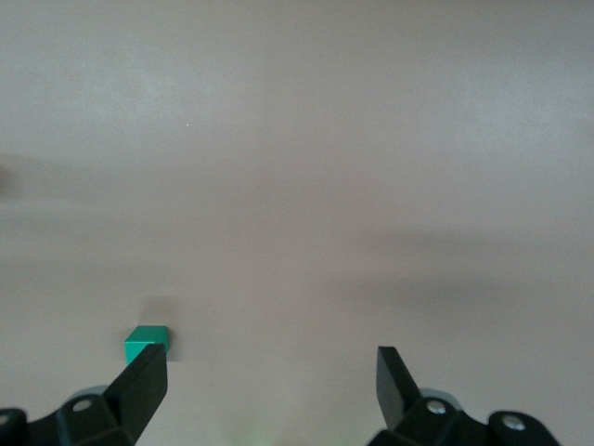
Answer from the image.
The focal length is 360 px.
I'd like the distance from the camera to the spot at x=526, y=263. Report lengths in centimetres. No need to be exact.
around 58 centimetres

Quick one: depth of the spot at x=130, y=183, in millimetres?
around 547 millimetres

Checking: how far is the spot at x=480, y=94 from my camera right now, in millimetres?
around 525 millimetres

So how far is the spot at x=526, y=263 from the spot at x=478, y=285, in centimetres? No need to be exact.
around 9 centimetres

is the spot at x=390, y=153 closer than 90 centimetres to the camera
yep

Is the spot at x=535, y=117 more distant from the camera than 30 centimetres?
yep

